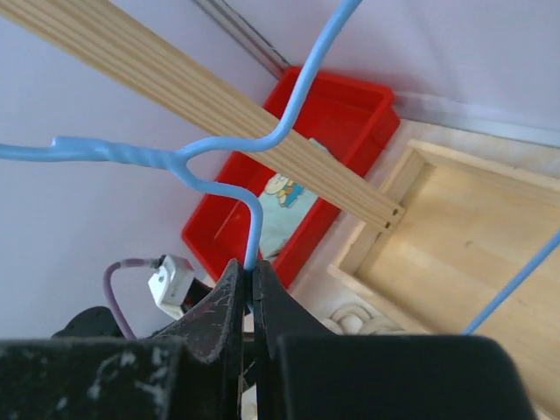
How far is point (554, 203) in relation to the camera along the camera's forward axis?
1.488 ft

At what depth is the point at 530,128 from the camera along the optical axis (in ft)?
1.735

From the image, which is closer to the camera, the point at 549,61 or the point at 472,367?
the point at 472,367

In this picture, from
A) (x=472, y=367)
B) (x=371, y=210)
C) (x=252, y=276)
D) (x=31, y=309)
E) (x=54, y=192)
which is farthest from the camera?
(x=31, y=309)

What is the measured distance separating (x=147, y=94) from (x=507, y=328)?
1.495 ft

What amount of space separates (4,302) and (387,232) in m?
0.677

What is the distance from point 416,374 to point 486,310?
19.58 inches

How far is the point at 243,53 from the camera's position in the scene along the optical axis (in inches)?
30.23

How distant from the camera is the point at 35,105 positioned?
0.584m

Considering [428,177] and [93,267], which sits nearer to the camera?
[428,177]

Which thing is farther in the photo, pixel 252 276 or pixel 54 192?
pixel 54 192

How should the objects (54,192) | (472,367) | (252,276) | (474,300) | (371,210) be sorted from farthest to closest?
(54,192)
(371,210)
(474,300)
(252,276)
(472,367)

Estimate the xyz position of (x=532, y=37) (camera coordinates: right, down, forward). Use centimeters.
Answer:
(26.2, -18.0, 40.2)

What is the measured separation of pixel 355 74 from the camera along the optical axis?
707 millimetres

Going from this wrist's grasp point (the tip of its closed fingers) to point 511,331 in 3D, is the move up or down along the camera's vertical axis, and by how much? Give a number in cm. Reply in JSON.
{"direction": "down", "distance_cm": 11.7}

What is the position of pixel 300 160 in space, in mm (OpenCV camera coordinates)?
(22, -54, 419)

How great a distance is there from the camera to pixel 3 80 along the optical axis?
0.548 meters

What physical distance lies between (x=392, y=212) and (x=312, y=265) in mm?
172

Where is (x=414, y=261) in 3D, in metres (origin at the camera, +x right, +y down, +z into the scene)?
(0.189, 0.073, 0.543)

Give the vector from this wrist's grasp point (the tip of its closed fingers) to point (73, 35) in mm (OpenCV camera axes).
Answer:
(-132, -142, 105)

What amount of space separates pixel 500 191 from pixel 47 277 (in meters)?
0.764

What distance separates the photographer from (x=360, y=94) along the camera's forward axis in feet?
2.163

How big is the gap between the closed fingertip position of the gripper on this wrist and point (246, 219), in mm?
667

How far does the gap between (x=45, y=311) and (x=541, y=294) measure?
2.634 ft

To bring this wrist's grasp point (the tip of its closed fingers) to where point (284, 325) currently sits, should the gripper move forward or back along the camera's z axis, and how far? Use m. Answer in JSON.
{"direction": "back", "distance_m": 0.066}

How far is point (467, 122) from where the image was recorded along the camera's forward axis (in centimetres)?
58.9

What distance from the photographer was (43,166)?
2.034 ft
